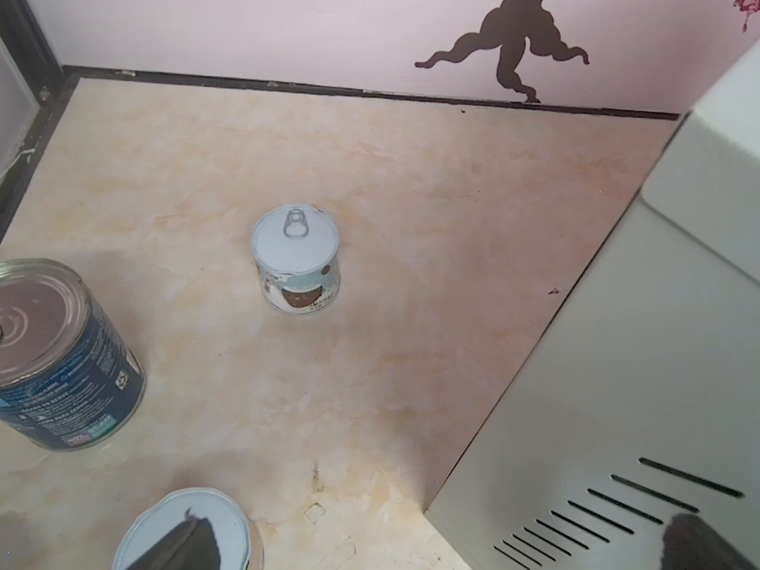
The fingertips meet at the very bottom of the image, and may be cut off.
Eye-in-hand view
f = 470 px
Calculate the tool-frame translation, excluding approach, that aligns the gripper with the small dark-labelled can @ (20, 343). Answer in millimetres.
245 to the left, 73 down
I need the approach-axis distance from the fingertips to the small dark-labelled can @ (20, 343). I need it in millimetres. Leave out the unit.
179
